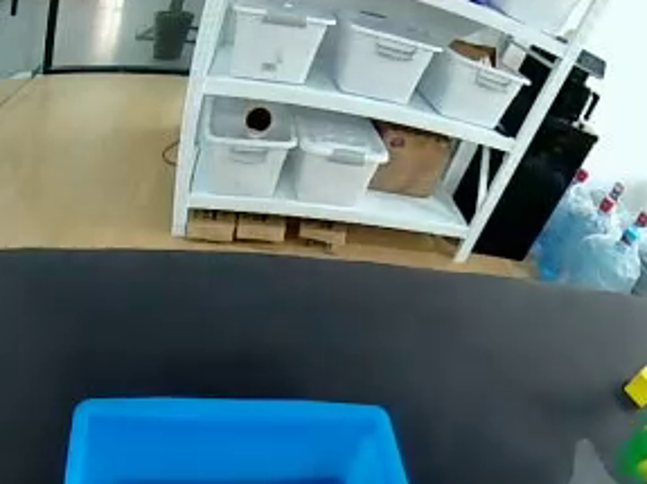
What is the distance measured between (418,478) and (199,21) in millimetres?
2946

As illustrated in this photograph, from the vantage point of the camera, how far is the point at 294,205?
1.628 meters

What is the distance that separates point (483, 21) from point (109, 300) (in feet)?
4.362

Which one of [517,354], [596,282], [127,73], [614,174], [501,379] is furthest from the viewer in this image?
[127,73]

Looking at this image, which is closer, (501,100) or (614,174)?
(501,100)

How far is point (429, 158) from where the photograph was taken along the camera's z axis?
1.725 m

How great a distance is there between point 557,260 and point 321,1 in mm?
1400

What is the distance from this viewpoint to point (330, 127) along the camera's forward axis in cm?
163.3

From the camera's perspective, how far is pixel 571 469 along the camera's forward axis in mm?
315

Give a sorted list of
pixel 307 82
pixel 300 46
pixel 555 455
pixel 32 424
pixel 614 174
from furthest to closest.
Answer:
pixel 614 174
pixel 307 82
pixel 300 46
pixel 555 455
pixel 32 424

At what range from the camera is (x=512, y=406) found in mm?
362

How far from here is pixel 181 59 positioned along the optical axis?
277.0 cm

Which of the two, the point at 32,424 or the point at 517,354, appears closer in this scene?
the point at 32,424

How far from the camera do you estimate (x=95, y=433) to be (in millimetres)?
210

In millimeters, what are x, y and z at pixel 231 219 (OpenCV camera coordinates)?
(-325, -88, 1656)

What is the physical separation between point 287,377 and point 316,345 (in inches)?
1.65

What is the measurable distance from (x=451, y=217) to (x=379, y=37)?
0.807 meters

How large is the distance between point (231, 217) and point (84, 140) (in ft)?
3.137

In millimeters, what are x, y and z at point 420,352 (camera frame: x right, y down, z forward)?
(82, 94, 391)

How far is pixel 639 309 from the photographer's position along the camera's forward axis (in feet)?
1.858

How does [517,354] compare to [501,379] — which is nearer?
[501,379]

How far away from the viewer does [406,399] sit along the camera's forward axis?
345 millimetres

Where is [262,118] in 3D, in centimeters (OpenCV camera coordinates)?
(-19.4, -37.8, 140.4)
